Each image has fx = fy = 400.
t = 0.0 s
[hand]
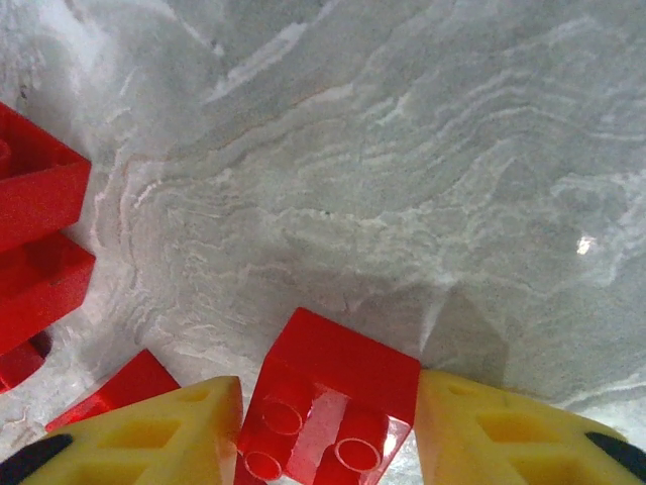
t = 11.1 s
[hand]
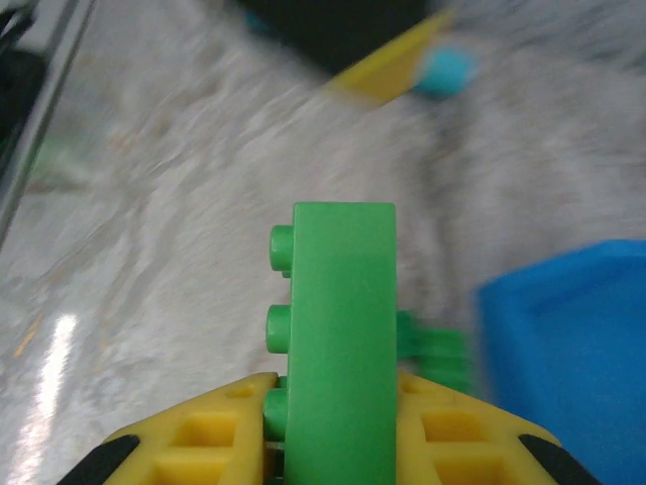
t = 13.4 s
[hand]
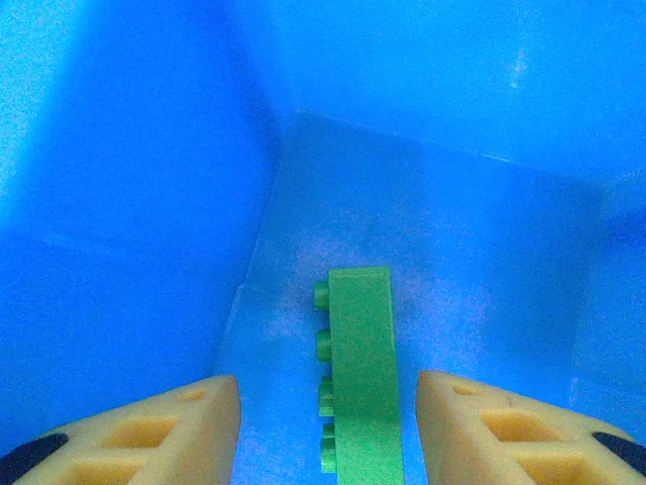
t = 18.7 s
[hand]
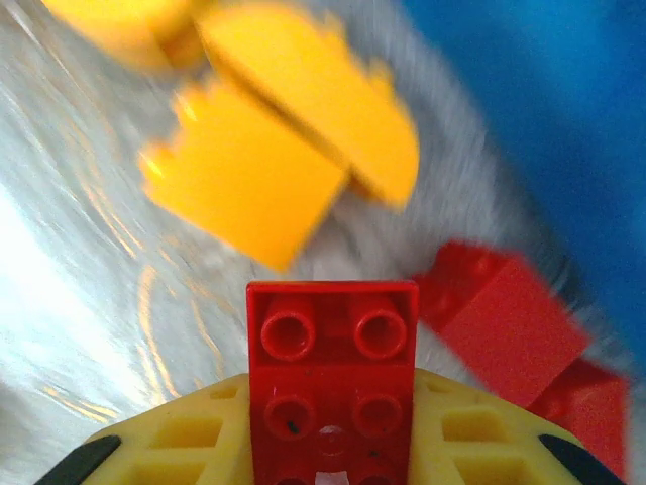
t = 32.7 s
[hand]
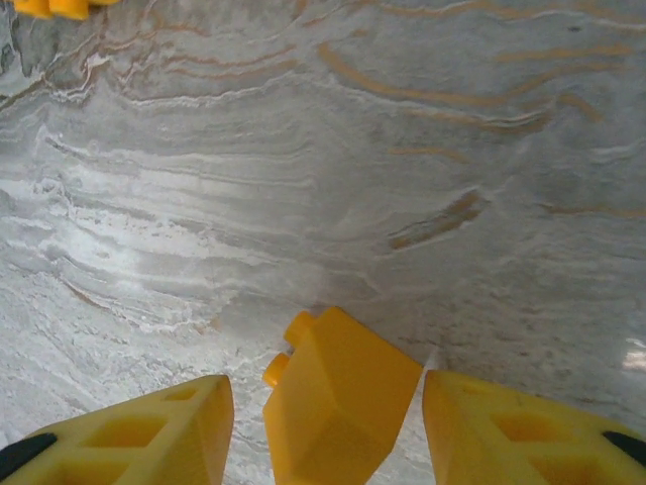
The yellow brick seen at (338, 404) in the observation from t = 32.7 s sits 82 mm from the camera.
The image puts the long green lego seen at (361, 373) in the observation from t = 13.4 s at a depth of 115 mm.
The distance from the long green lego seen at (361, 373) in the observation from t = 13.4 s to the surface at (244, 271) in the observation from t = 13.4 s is 60 mm.
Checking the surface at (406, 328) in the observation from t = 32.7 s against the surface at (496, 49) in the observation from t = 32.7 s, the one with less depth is the surface at (496, 49) in the observation from t = 32.7 s.
